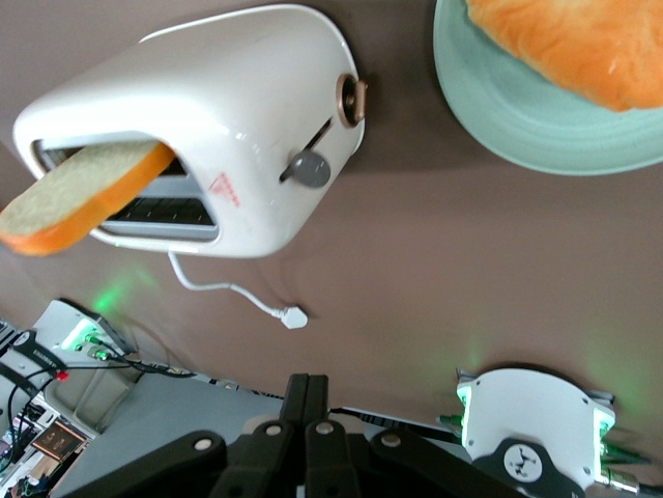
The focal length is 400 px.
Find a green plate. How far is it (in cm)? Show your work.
Pixel: (535, 123)
Opposite edges: (434, 52), (643, 166)
Apparent size = √((643 - 434)² + (166 - 52)²) = 238 px
Actual size ≈ 16.8 cm
Distance = focal length · actual size / apparent size = 400 · 16.8 / 238 = 28.2 cm
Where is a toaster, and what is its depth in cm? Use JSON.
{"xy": [254, 92], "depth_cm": 22.2}
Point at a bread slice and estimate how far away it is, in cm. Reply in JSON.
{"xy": [102, 176], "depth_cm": 24.0}
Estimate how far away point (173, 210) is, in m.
0.307
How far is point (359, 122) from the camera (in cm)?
32.9
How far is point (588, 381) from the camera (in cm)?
48.4
